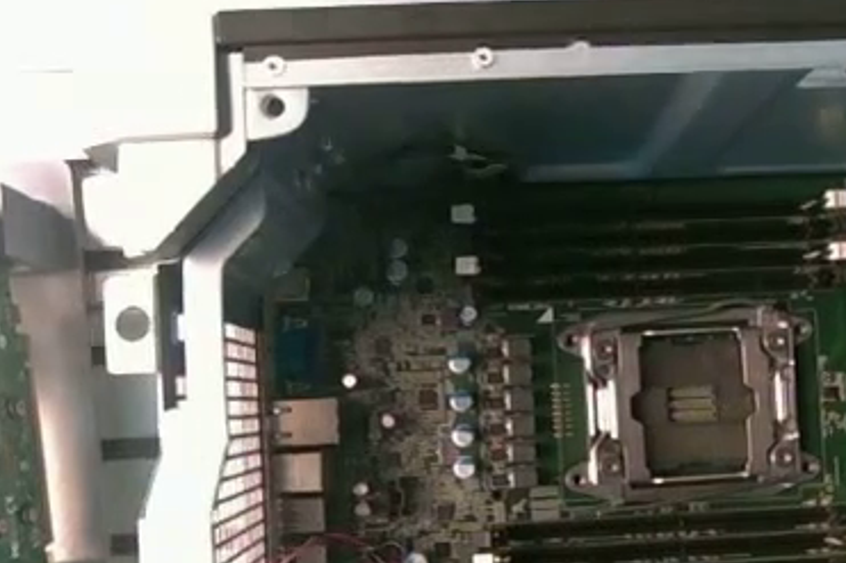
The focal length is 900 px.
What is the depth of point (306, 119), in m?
0.217
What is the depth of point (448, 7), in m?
0.216
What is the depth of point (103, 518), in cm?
37.2
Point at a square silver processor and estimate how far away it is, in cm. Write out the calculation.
Position in the image: (689, 393)
Opposite edges: (589, 410), (794, 397)
Apparent span = √((794 - 589)² + (410 - 397)²) = 205 px
True span ≈ 8.3 cm
Depth = focal length × true span / apparent span = 900 × 8.3 / 205 = 36.4 cm
